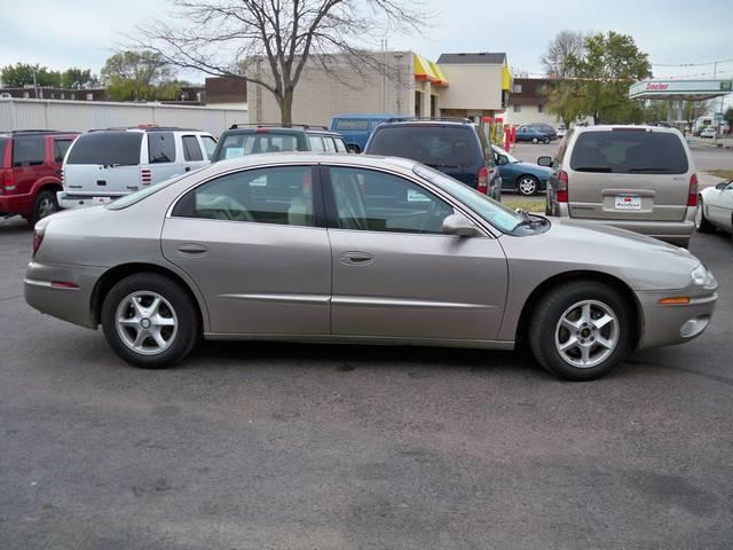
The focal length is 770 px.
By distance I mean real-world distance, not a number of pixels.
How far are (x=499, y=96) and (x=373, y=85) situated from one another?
1178 centimetres

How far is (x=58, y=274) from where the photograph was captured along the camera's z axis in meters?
5.66

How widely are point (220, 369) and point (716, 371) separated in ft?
12.0

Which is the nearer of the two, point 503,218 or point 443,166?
point 503,218

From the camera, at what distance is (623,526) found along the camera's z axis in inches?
136

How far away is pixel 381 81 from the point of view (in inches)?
1441

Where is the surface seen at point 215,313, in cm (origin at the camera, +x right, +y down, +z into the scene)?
(-109, 28, 554)

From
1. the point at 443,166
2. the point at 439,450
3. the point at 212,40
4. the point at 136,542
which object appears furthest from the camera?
the point at 212,40

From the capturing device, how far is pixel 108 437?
4.43 metres

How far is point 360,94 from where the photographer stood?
37.1 m

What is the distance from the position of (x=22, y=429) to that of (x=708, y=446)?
13.0 ft

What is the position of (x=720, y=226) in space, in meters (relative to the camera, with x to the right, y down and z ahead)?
(5.68, -0.78, 12.29)

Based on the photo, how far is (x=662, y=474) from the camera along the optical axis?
156 inches

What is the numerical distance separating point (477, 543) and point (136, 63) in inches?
1100

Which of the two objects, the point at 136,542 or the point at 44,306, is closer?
the point at 136,542

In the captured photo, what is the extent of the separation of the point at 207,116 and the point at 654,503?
41189 millimetres

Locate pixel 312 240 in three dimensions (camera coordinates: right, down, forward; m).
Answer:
(-0.38, -0.25, 5.43)

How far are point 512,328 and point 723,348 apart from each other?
2.08 m

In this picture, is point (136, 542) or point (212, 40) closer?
point (136, 542)

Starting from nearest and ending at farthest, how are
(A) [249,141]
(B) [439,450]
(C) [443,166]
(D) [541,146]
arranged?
(B) [439,450] < (C) [443,166] < (A) [249,141] < (D) [541,146]

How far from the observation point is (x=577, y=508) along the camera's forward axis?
142 inches

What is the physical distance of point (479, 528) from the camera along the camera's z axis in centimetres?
342

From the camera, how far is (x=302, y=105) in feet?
124
